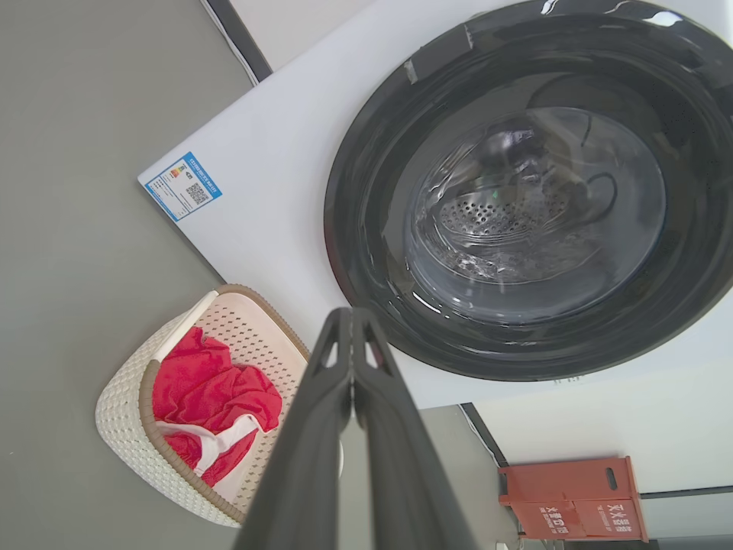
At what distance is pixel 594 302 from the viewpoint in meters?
0.530

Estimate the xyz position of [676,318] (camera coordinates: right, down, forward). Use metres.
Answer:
(0.398, 0.055, 0.481)

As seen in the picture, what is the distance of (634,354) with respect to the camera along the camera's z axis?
529 mm

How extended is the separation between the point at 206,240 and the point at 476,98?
46.5 centimetres

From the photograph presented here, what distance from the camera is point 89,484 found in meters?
0.417

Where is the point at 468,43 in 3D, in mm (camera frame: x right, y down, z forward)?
(97, -221, 370)

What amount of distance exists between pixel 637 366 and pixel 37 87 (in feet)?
3.223

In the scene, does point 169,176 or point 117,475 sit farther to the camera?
point 169,176

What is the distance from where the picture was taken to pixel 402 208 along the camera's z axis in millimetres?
524

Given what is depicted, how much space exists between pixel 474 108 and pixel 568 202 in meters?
0.185

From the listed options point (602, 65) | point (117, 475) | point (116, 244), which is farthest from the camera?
point (116, 244)

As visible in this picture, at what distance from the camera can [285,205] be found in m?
0.555

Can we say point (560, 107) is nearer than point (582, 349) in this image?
Yes

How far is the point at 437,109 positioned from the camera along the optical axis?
0.431 m

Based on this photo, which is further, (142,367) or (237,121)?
(237,121)

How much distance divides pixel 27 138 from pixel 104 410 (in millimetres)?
381

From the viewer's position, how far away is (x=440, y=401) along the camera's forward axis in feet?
2.398

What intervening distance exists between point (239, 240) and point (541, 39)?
0.481 metres

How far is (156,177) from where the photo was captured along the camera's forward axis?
0.586 m

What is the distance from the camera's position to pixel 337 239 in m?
0.530

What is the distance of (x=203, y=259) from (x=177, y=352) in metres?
0.195

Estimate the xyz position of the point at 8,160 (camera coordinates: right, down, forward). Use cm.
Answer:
(-45.8, -14.8, 45.8)

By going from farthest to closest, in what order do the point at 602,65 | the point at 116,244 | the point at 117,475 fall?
the point at 116,244
the point at 117,475
the point at 602,65
